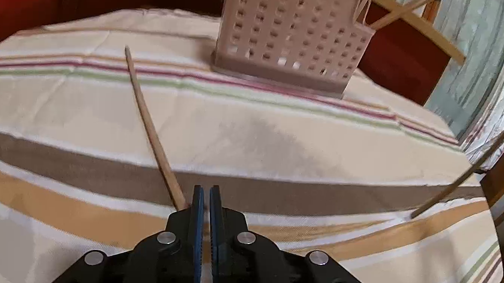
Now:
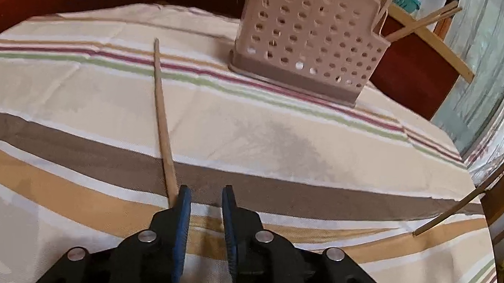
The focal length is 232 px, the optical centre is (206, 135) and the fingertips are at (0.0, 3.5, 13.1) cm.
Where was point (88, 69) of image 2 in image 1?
[73, 81]
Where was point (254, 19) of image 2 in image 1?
[232, 18]
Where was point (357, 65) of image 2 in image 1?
[342, 56]
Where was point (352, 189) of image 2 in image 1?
[341, 184]
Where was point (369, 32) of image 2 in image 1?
[351, 22]
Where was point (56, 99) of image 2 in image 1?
[43, 113]
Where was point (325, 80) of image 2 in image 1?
[309, 74]
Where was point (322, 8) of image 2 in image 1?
[301, 2]
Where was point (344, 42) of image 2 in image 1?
[327, 33]
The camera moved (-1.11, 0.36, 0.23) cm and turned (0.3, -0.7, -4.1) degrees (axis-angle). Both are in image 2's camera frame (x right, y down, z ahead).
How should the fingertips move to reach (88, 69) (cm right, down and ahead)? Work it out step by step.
In image 1: (73, 81)
Lens distortion: too large to triangulate
Depth by eye ~ 21.5 cm
Right of the camera ~ -12.6 cm
Down from the camera ~ -7.1 cm
Offset = (right, down, depth) - fingertips = (-12.6, -7.1, 21.5) - (0.0, 3.5, 13.1) = (-12.6, -10.6, 8.4) cm
Is that point where the fingertips would close? no
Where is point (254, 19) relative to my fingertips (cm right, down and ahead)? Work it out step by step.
In image 1: (232, 18)
Lens distortion: too large to triangulate
Depth by eye ~ 21.3 cm
Right of the camera ~ 4.9 cm
Down from the camera ~ -11.9 cm
Offset = (right, down, depth) - fingertips = (4.9, -11.9, 21.3) - (0.0, 3.5, 13.1) = (4.9, -15.4, 8.2) cm
Is that point where the fingertips would close? no
